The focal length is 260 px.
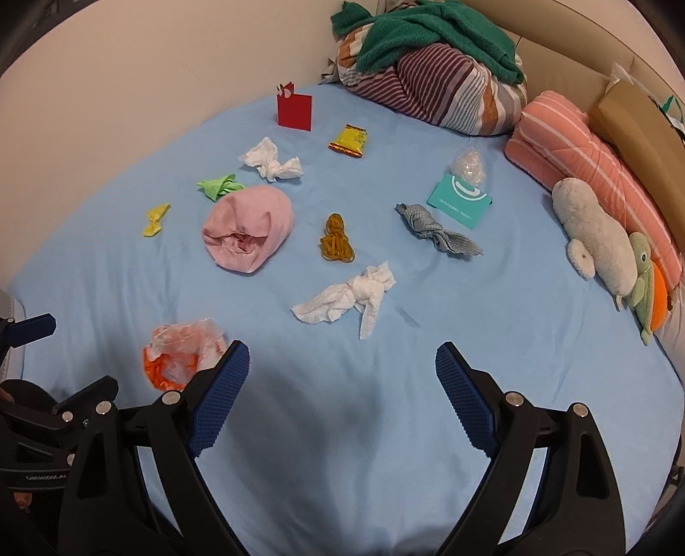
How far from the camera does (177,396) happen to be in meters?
0.070

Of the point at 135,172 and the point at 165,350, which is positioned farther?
the point at 135,172

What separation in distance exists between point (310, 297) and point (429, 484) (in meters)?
0.237

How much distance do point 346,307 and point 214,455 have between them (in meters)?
0.205

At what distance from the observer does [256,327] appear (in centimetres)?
26.6

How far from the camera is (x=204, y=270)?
299 mm

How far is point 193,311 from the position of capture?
0.884ft

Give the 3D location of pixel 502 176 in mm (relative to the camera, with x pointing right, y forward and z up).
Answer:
(342, 456, 211)

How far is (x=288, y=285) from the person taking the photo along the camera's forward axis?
29.4cm

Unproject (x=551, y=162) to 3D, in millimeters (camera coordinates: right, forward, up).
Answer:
(465, 405, 251)

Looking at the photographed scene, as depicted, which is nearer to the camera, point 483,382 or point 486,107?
point 483,382

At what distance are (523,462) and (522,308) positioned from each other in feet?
1.028

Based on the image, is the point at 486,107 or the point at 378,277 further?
the point at 486,107

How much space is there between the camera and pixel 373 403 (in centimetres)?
23.1

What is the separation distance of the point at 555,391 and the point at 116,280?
2.015 feet

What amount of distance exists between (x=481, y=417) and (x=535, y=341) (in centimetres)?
28.5

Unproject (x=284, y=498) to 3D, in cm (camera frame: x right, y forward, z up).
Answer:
(-5.1, 17.6, -20.5)

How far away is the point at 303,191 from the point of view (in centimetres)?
38.2

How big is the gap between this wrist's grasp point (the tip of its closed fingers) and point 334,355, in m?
0.133

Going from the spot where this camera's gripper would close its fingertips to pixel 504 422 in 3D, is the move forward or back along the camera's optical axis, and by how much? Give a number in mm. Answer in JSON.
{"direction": "back", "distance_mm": 65}

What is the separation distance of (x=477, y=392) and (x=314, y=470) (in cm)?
19.4

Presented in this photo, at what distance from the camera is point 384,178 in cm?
40.8

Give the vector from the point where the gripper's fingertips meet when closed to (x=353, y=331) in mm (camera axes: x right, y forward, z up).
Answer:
(12, 140, -20)

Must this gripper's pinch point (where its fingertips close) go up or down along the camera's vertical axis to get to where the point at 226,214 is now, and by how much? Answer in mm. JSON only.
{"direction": "up", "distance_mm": 106}

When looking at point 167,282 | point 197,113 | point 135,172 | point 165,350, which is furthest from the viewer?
point 197,113

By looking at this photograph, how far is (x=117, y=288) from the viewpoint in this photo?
0.907 feet

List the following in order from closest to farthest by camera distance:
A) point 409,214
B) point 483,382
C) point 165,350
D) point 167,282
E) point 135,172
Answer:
1. point 483,382
2. point 165,350
3. point 167,282
4. point 409,214
5. point 135,172
